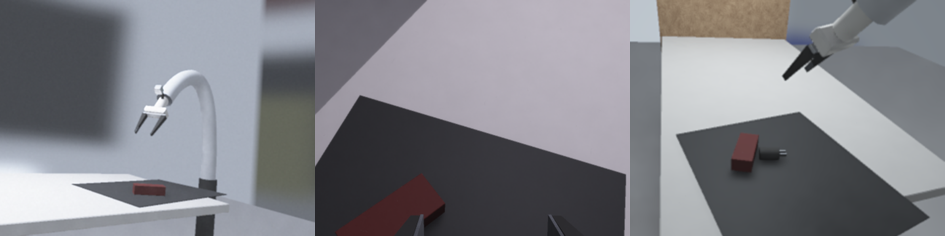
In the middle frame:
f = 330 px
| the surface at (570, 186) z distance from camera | 403 millimetres |
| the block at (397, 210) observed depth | 337 millimetres |
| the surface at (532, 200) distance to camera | 388 millimetres |
